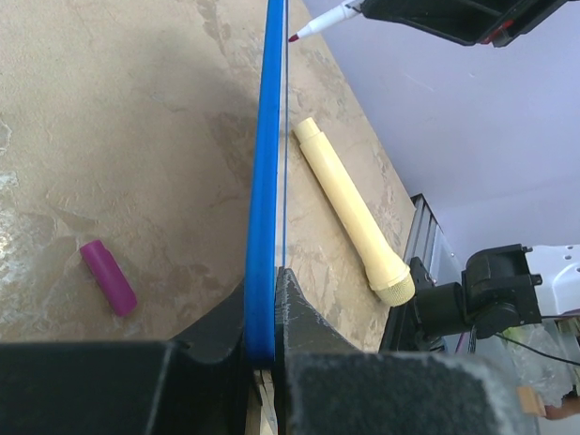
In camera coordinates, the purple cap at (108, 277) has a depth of 18.9cm.
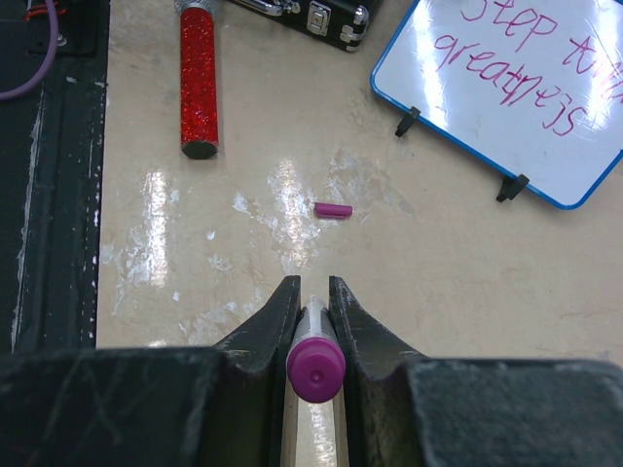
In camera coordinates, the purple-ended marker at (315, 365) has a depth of 8.1cm.
